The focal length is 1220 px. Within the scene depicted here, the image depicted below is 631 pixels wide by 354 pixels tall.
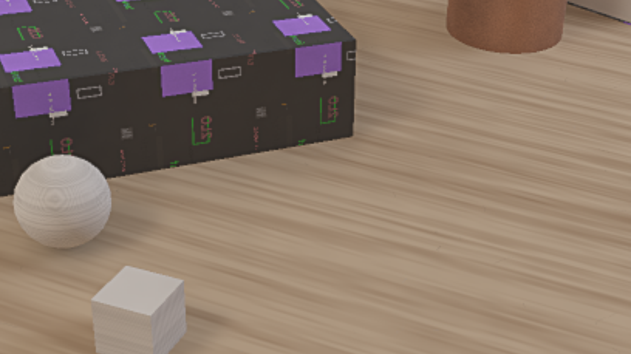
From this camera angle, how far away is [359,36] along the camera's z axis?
805 mm

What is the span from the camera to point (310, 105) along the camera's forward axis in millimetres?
664

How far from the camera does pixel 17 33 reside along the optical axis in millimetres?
649

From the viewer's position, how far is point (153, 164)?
64.6 centimetres

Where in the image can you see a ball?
(62, 201)

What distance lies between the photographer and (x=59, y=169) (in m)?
0.565

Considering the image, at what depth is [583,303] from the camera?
1.804 feet

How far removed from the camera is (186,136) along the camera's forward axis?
0.645 metres
